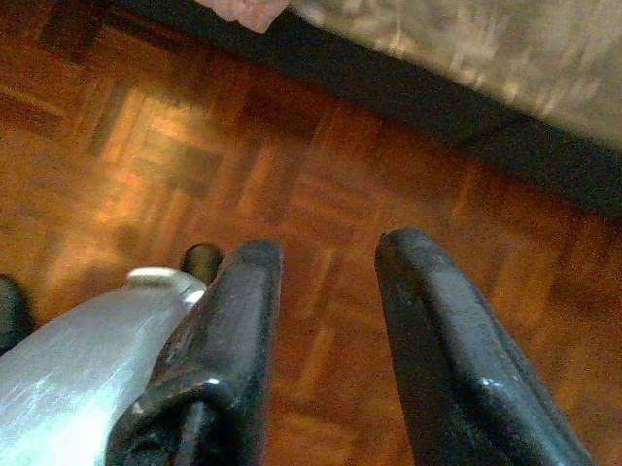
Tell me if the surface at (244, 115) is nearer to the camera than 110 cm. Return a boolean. True
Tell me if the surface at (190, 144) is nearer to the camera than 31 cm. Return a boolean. False
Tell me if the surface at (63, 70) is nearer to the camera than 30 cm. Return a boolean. False
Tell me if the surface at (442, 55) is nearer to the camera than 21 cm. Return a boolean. False
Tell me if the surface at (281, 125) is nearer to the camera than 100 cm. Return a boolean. True
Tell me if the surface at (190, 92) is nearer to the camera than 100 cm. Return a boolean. True
